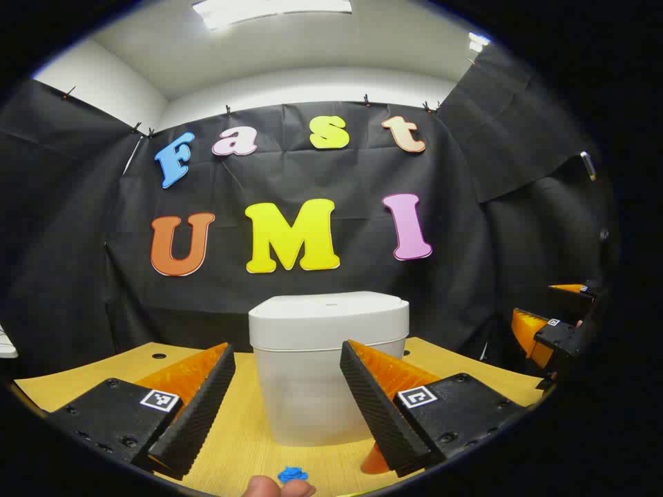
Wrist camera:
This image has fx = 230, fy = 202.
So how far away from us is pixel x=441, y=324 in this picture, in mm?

It's 712 mm away.

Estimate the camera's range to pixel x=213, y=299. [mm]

That's 677 mm.

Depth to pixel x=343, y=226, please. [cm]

76.7 cm or so.

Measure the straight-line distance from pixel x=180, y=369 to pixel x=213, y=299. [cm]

The distance is about 69.4 cm.

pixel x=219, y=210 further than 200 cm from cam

no

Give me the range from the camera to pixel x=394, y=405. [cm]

About 6.8 cm from the camera.

